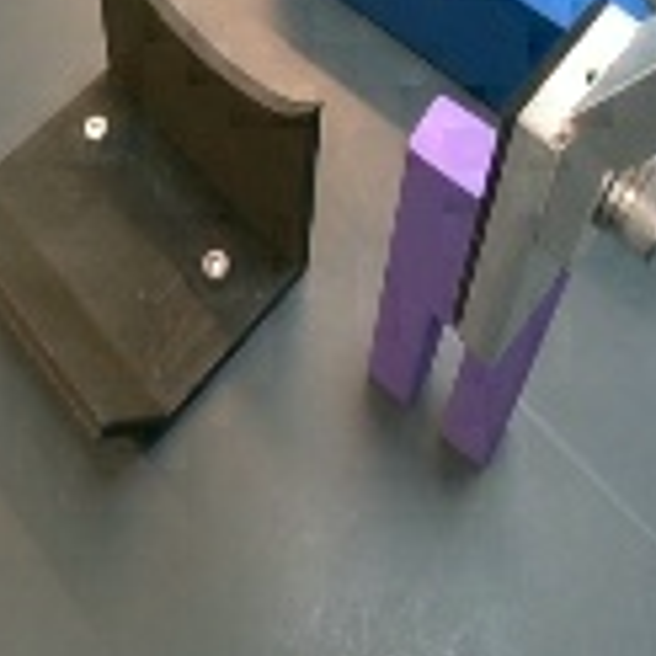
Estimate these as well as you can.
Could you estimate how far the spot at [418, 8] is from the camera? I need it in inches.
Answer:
15.1 inches
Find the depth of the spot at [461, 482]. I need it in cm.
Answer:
31.1 centimetres
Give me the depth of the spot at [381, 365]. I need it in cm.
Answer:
31.4 centimetres
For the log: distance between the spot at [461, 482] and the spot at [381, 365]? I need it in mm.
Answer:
43 millimetres
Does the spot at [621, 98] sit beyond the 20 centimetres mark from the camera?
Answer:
no
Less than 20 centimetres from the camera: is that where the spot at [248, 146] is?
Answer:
no
